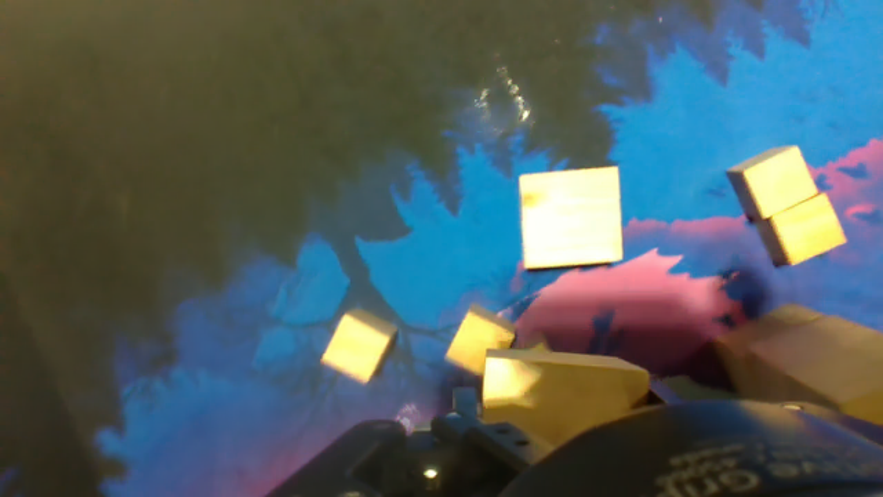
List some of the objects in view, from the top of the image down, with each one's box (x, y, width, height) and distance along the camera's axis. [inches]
wooden block: [727, 146, 91, 75], 13.1 in
wooden block: [519, 167, 105, 102], 12.8 in
wooden block: [757, 193, 90, 72], 13.2 in
wooden block: [715, 304, 107, 94], 13.1 in
wooden block: [446, 305, 69, 69], 13.9 in
wooden block: [321, 309, 76, 75], 14.2 in
wooden block: [751, 316, 132, 106], 10.4 in

